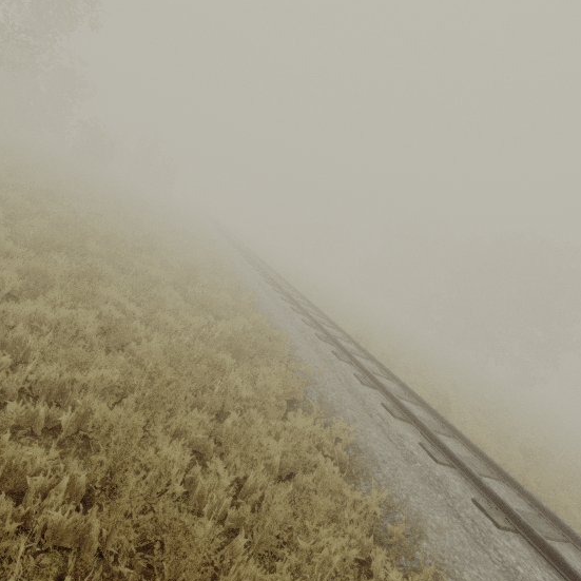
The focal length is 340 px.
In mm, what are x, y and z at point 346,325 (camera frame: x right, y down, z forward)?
(2893, 1767, 17713)

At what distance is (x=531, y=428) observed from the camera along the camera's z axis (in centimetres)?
1728

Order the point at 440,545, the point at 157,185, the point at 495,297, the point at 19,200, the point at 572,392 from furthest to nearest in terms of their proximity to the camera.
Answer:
1. the point at 572,392
2. the point at 157,185
3. the point at 495,297
4. the point at 19,200
5. the point at 440,545

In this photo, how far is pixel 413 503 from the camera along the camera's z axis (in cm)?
484

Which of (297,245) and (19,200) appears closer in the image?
(19,200)

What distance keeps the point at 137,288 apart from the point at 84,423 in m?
4.11

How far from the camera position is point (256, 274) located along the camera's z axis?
16983mm

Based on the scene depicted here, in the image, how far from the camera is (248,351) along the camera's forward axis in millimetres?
7137

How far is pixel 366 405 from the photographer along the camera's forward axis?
24.2ft

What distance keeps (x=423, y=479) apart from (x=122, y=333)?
17.6 feet

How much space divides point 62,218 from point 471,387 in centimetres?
2407

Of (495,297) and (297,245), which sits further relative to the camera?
(297,245)

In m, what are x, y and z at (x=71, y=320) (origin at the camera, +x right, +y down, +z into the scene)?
(-3.03, 0.40, 4.63)

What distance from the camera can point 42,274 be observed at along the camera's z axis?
5364mm

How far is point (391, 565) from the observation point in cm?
409

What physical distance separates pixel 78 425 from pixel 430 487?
201 inches

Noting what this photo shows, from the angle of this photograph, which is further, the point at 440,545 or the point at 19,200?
the point at 19,200

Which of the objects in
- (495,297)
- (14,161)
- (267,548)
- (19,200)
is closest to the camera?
(267,548)

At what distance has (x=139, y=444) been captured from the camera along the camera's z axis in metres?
3.36
